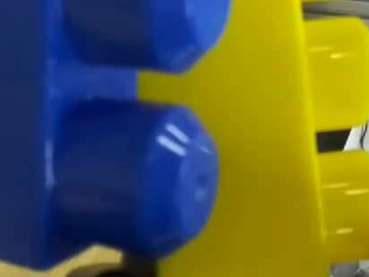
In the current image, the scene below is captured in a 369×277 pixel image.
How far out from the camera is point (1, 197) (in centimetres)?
11.1

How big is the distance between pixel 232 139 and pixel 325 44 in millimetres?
28

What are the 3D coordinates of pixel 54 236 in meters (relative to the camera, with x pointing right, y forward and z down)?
(-0.022, 0.110, 0.017)

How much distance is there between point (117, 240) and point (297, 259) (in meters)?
0.045

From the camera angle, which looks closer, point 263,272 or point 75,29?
point 75,29

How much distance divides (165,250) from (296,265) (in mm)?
38

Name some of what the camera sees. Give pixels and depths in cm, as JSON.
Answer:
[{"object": "yellow block", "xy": [243, 56], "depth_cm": 13.3}]

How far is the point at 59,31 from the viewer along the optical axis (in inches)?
4.10

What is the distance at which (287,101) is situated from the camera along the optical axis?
0.133 meters

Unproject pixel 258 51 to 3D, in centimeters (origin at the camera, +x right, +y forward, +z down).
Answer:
(1.5, 13.3, -1.7)

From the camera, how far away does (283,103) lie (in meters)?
0.133

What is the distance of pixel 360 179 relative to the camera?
142 mm

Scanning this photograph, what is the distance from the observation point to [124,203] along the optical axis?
0.343 ft

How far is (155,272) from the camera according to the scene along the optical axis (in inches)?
5.25

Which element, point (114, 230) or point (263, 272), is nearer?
point (114, 230)

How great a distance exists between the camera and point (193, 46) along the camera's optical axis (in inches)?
4.10

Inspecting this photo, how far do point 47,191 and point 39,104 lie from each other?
14 millimetres
